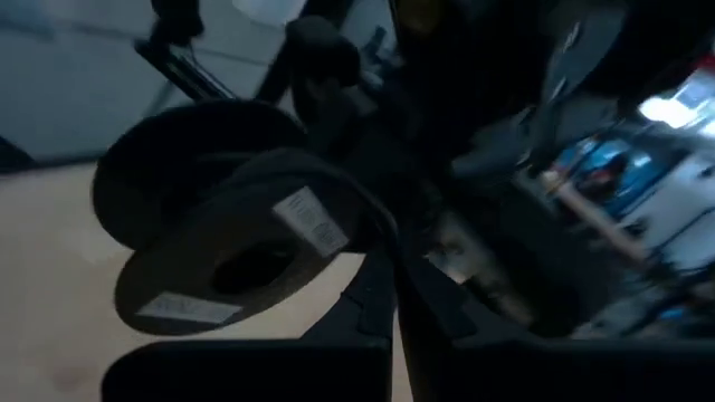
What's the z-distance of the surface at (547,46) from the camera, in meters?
0.111 m.
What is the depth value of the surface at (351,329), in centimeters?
The camera is 6.1 cm from the surface at (351,329).
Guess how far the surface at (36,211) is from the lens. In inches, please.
12.6 in from the camera.
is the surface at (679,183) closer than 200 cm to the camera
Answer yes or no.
no
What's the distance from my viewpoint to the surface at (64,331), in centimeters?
The surface at (64,331) sits about 26.1 cm away.
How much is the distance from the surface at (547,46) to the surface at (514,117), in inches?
Straight line: 1.2 in.
